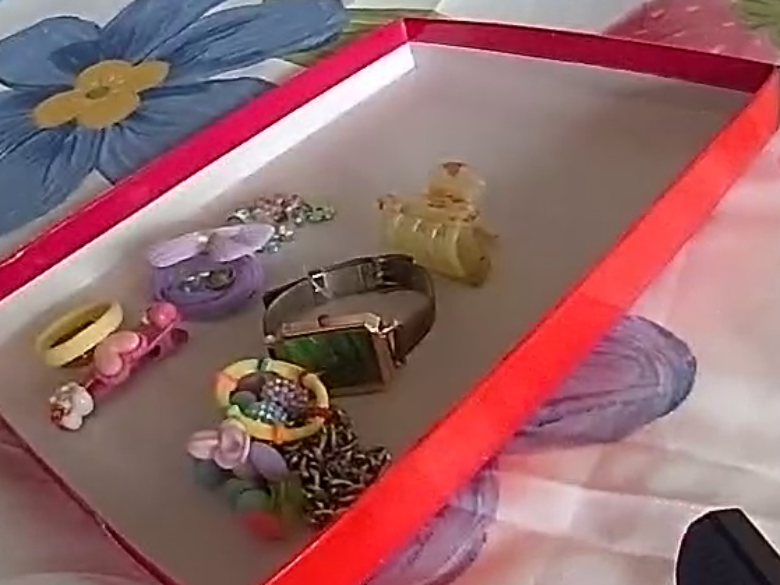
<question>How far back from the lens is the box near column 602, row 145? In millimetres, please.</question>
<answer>approx. 331 millimetres</answer>
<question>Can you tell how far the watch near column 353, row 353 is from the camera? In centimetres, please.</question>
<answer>approx. 25.2 centimetres</answer>
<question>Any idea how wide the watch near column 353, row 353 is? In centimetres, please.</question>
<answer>approx. 5.2 centimetres</answer>
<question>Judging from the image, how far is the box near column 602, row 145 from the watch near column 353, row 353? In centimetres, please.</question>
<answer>approx. 15.1 centimetres</answer>
